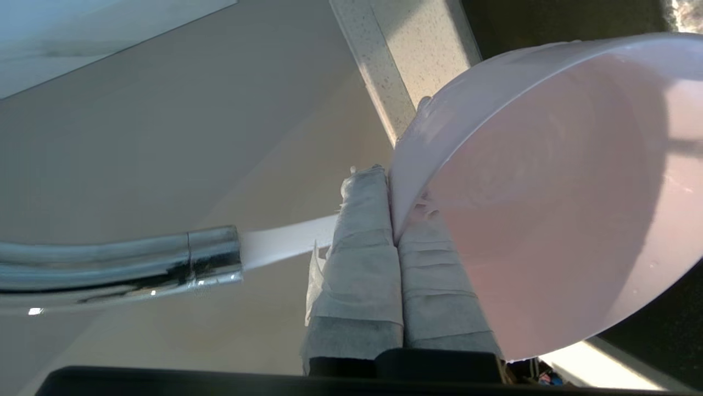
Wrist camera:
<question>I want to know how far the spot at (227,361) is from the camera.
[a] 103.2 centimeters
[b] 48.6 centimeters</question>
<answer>[b]</answer>
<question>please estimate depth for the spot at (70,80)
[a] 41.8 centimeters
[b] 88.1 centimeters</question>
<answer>[a]</answer>
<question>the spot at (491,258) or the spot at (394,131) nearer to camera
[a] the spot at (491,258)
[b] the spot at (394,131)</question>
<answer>[a]</answer>
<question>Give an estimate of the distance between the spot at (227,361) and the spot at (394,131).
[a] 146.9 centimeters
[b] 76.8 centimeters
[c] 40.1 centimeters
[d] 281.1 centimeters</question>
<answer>[c]</answer>
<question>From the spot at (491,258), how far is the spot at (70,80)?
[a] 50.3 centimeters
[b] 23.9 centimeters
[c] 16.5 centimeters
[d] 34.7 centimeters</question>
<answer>[a]</answer>
